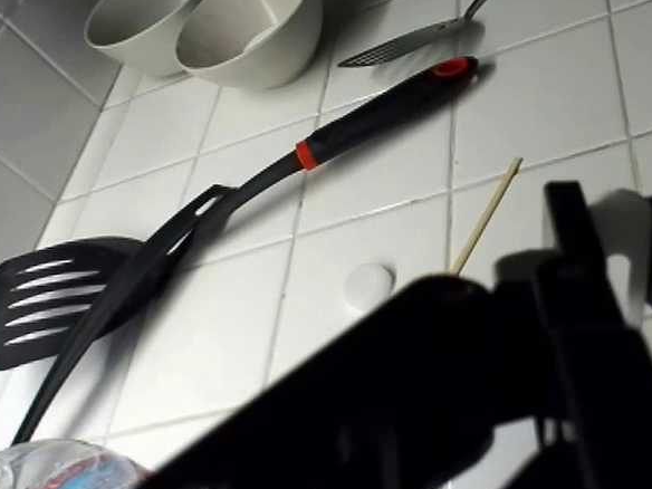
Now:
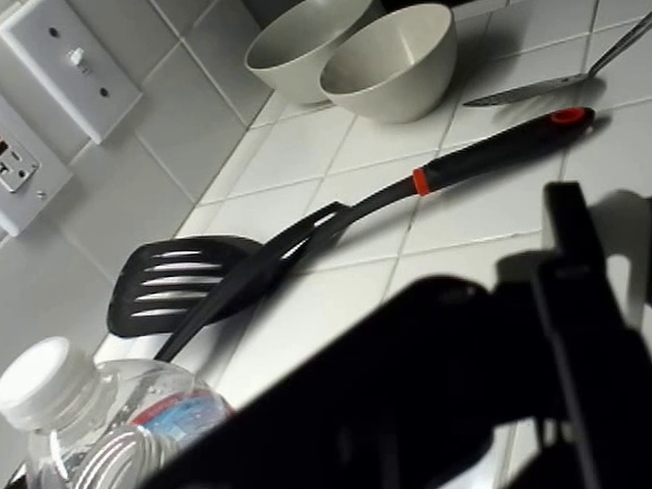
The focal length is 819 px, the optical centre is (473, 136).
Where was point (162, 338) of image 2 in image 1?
[45, 364]
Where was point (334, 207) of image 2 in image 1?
[215, 190]
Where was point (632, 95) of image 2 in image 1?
[513, 37]
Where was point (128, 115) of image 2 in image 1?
out of view
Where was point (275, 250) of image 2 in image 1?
[158, 247]
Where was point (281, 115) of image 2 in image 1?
[137, 90]
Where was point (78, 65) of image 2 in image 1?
out of view
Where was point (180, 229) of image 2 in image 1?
[43, 233]
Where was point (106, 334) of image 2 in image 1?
out of view
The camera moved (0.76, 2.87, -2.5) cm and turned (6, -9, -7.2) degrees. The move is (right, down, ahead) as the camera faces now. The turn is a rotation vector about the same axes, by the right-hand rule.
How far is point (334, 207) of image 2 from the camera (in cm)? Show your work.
Same point in image 1: (215, 190)
Lens distortion: small
Corrected for the turn = (215, 190) rotated by (-6, 9, 7.2) degrees = (339, 249)
Shift in y = 249 − 207 = 42 px
Pixels from centre = 249 − 136 = 113 px
Depth = (focal length × move down − pixels from centre × move ahead) ÷ shift = (819 × 2.87 − 113 × (-2.5)) ÷ 42 = (2350.53 − (-282.5)) ÷ 42 = 2633.03 ÷ 42 = 62.7 cm
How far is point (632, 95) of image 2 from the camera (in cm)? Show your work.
Same point in image 1: (513, 37)
Lens distortion: small
Corrected for the turn = (513, 37) rotated by (-6, 9, 7.2) degrees = (650, 136)
Shift in y = 136 − 95 = 41 px
Pixels from centre = 136 − 136 = 0 px
Depth = (focal length × move down − pixels from centre × move ahead) ÷ shift = (819 × 2.87 − 0 × (-2.5)) ÷ 41 = (2350.53 − 0) ÷ 41 = 2350.53 ÷ 41 = 57.3 cm
